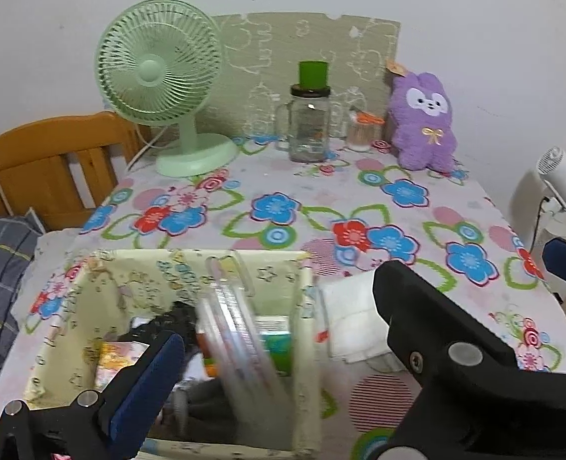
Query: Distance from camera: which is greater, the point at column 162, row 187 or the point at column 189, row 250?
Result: The point at column 162, row 187.
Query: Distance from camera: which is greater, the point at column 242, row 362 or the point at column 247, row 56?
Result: The point at column 247, row 56.
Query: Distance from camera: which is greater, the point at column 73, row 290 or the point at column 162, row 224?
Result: The point at column 162, row 224.
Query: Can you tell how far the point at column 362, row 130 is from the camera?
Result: Approximately 57.9 centimeters.
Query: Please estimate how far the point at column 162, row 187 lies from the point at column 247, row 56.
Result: Approximately 32.4 centimeters.
